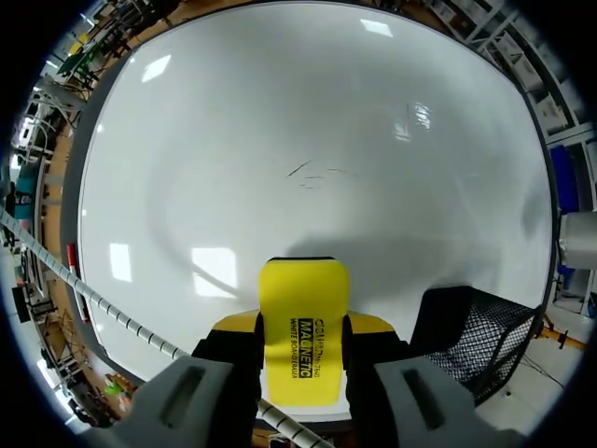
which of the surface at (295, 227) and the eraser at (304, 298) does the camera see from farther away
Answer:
surface at (295, 227)
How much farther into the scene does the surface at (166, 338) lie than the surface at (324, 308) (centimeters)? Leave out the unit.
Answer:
5.5
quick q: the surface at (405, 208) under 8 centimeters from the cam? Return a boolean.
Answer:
False
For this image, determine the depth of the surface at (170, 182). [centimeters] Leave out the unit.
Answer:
14.8
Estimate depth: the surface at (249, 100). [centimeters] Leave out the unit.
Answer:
14.8
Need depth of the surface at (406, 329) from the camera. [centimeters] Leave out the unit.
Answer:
14.7
